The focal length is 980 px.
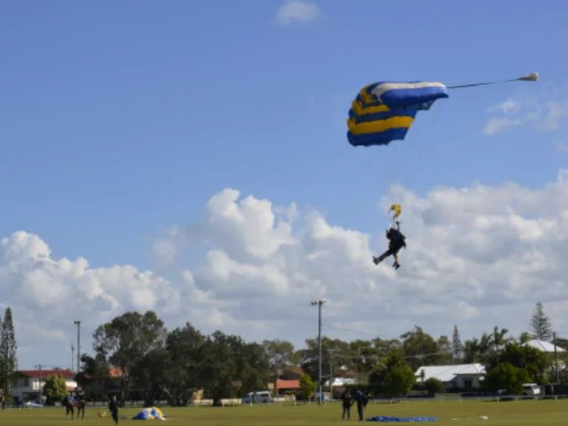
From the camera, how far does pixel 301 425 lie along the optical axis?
47.5 metres

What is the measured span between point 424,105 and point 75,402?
46.1 metres

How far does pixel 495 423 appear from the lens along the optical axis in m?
45.2

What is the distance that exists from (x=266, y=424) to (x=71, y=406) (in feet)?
55.7

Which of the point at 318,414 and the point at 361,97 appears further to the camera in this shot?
the point at 318,414

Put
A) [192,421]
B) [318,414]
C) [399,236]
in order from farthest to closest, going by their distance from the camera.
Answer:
[318,414] → [192,421] → [399,236]

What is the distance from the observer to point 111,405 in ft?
165

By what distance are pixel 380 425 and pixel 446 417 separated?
999 centimetres

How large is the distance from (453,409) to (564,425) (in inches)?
1047

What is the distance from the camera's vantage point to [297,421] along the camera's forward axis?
2082 inches

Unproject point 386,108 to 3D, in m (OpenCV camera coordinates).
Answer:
(3.68, -3.76, 35.52)

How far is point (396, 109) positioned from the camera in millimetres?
35509

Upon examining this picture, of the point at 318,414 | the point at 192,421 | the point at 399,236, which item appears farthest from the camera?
the point at 318,414

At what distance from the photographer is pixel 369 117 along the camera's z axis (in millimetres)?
36031

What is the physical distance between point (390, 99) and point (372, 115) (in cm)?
105

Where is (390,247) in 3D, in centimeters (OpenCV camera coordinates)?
(390, 126, 3622)

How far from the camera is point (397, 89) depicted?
3529 centimetres

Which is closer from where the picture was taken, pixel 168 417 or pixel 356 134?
pixel 356 134

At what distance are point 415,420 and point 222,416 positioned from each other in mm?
17580

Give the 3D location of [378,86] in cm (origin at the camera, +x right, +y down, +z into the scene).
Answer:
(345, -463, 3588)

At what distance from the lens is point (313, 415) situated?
61.9 meters

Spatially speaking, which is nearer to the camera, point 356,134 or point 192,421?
point 356,134

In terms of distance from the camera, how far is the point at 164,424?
50466mm
